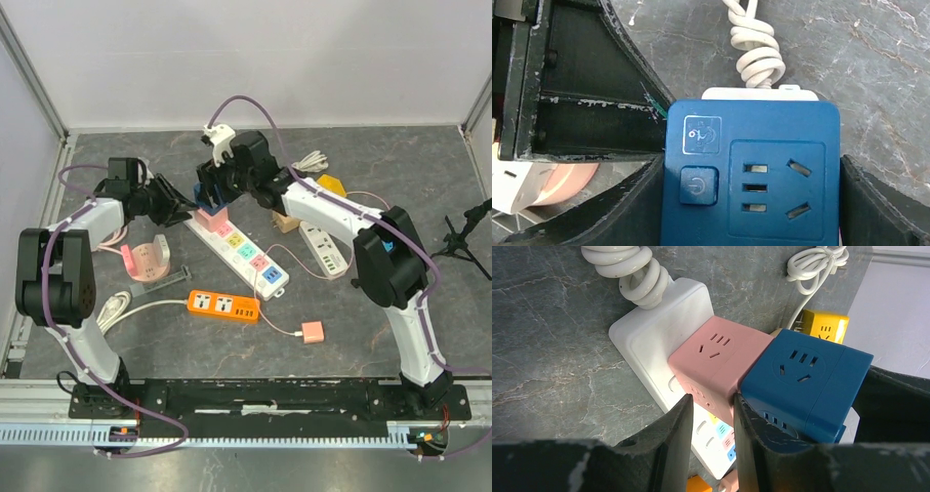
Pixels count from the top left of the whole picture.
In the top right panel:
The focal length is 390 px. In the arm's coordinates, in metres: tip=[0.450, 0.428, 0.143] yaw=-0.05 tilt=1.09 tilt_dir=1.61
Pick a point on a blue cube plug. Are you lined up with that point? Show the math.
Blue cube plug: at (751, 189)
Spot straight below the gripper: (753, 162)
Offset right in the image ≈ 0.004 m
Offset up in the image ≈ -0.011 m
Image right, in the arm's axes = (cos(yaw), sin(yaw)) = (cos(-0.05), sin(-0.05)) = (0.999, -0.050)
Image up, in the arm's axes = (-sin(yaw), cos(yaw)) = (0.050, 0.999)
Move = offset right * image right + offset up * image up = 0.004 * (0.999, -0.050) + (-0.011) * (0.050, 0.999) = (0.003, -0.011) m
Goal = tip + move = (0.450, 0.428) + (0.003, -0.011) = (0.453, 0.417) m
Distance to move = sqrt(0.003^2 + (-0.011)^2) = 0.011 m
Lined up (within 0.02 m)? 0.011 < 0.02, so yes
